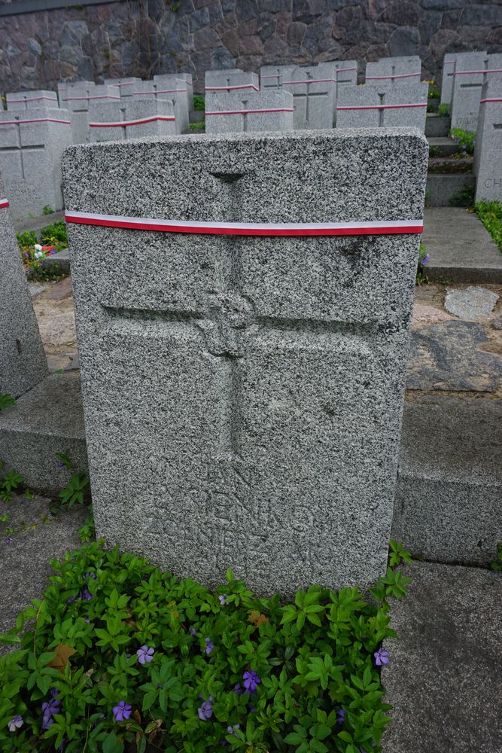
<question>Before I go further, how long is the stone cross grave marker near (x=247, y=347)?</question>
<answer>approximately 26.0 inches</answer>
<question>Grasp planning: width of the white and red ribbon on cross near (x=252, y=225)?</question>
<answer>approximately 0.6 inches</answer>
<question>What is the depth value of the stone cross grave marker near (x=247, y=347)?</question>
<answer>approximately 44.2 inches</answer>
<question>What is the Euclidean distance between the white and red ribbon on cross near (x=252, y=225) and the stone cross grave marker near (x=247, y=347)?</question>
<answer>approximately 7.0 inches</answer>
<question>camera to the white and red ribbon on cross near (x=252, y=225) distance pls</question>
<answer>approximately 41.3 inches</answer>
<question>Tell me if the stone cross grave marker near (x=247, y=347) would slide into a 13 inches opening without touching the sides. True or false?</question>
<answer>false</answer>
